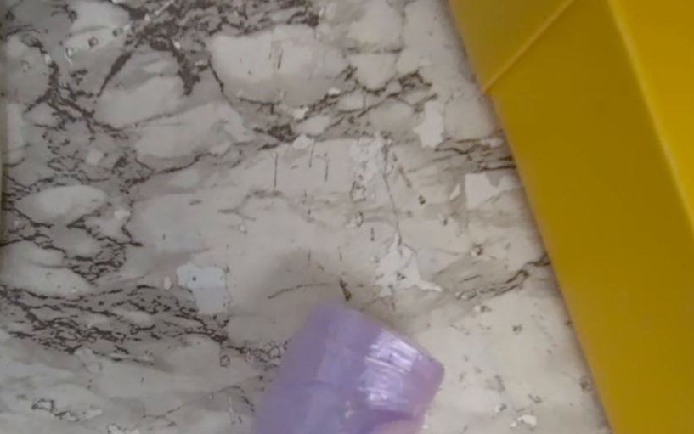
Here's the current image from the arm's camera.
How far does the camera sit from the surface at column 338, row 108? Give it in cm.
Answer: 18.5 cm.
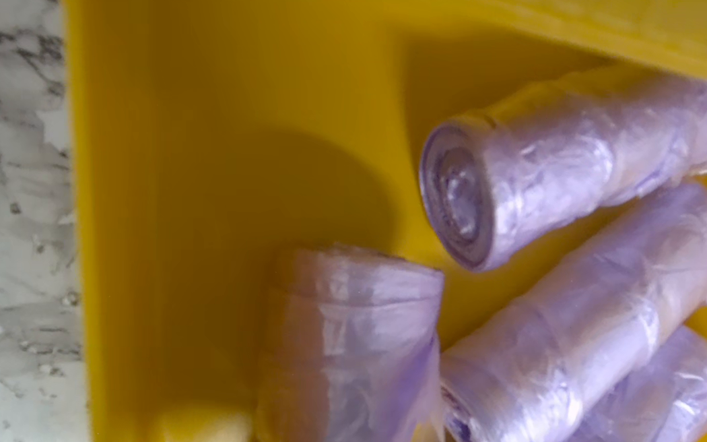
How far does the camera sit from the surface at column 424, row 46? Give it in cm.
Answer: 12.6 cm.
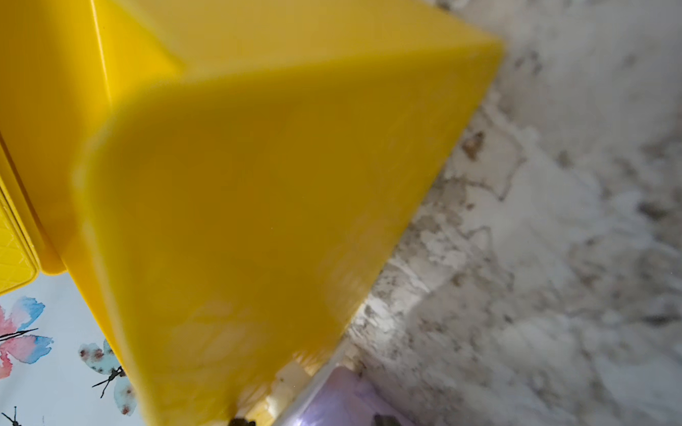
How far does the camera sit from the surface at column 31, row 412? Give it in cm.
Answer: 49.2 cm.
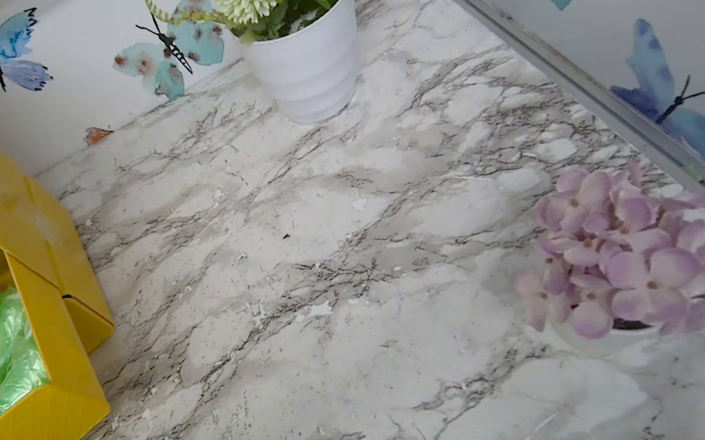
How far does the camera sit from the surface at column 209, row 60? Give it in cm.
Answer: 60.0 cm.
